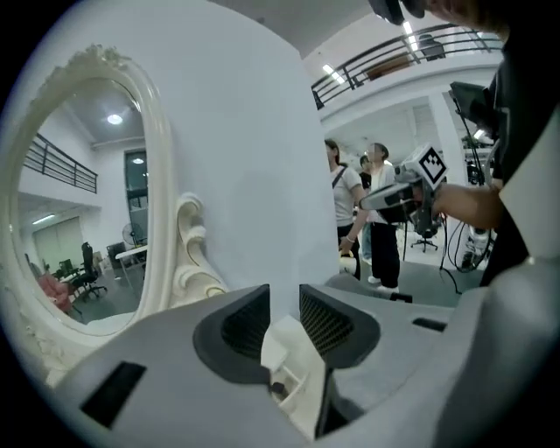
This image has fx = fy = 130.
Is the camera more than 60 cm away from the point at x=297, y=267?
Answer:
No
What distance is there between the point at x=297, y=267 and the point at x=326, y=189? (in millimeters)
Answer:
Approx. 338 mm
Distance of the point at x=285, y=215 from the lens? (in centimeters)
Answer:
Approx. 40 cm
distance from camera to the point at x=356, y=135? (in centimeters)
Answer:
Approx. 270 cm
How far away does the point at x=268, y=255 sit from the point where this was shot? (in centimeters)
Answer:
Approx. 37 cm
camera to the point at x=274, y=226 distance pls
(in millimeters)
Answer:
Approx. 376 mm
